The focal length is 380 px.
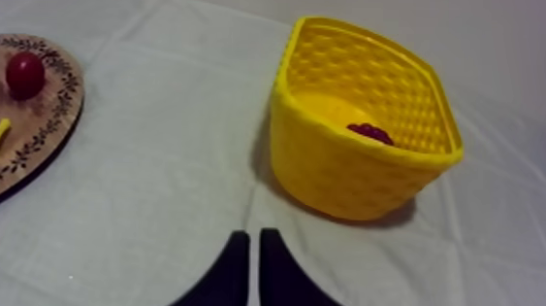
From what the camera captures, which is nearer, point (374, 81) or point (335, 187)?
point (335, 187)

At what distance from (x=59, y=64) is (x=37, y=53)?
0.046 metres

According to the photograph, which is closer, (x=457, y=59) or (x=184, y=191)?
(x=184, y=191)

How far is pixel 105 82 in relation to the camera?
0.401 metres

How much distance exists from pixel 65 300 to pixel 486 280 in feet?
1.307

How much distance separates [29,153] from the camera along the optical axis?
0.965 feet

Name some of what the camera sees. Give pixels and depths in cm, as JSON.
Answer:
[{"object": "yellow basket", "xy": [349, 171], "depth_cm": 29.5}]

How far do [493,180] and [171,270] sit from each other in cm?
44.7

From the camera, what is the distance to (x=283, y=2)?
0.614 meters

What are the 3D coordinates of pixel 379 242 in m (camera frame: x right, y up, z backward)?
(0.102, -0.085, -0.345)

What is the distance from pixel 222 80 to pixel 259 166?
143 mm

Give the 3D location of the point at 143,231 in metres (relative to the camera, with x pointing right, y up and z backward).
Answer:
(-0.104, -0.063, -0.287)

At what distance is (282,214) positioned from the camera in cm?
34.0

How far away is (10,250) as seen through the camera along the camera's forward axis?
23.6 cm

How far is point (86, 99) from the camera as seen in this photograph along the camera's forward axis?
375 mm

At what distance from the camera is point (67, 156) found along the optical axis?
315 millimetres

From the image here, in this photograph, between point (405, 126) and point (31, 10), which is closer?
point (405, 126)

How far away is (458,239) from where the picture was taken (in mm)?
375
